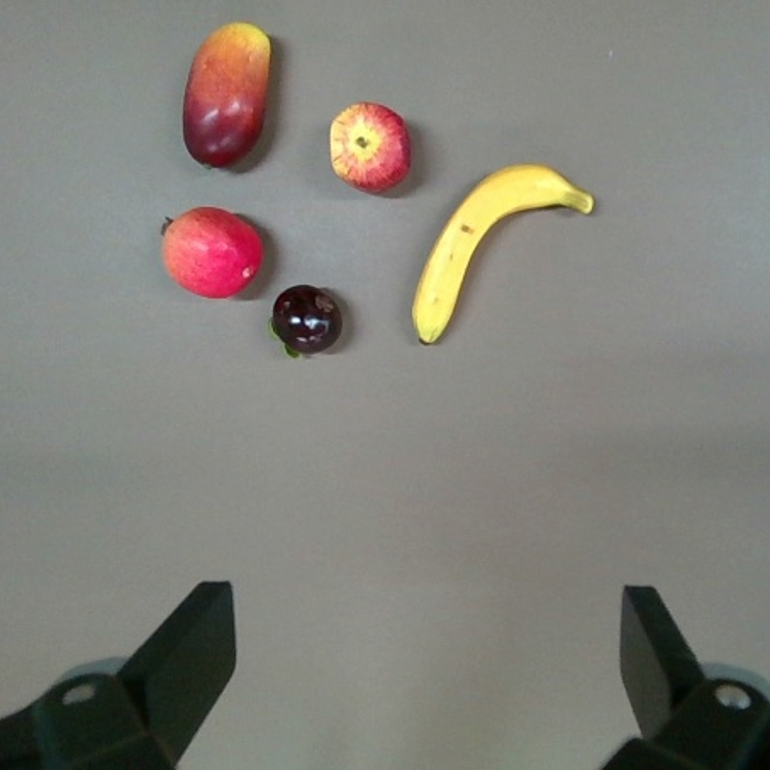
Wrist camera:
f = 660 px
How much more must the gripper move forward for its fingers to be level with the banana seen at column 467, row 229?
approx. 15.9 in
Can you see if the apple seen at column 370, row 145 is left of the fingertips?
yep
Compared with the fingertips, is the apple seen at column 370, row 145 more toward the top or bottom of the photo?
top
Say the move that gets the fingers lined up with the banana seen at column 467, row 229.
right by 0.3 in / up by 5.7 in
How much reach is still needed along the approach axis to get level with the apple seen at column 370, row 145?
approx. 15.0 in
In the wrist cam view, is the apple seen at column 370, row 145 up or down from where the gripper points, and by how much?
up by 8.3 in
